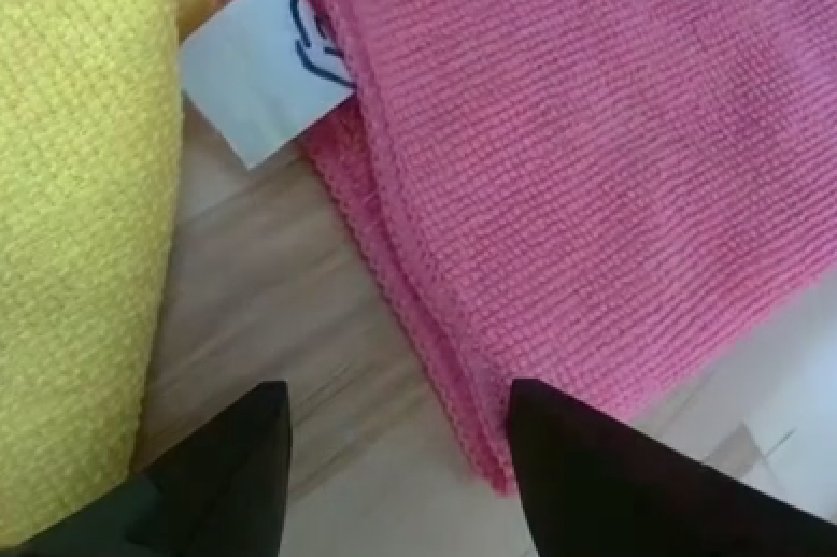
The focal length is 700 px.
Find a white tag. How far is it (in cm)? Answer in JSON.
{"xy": [270, 74], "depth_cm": 9.7}
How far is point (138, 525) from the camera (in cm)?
6.2
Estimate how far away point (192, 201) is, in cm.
10.6
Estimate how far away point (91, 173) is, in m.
0.08
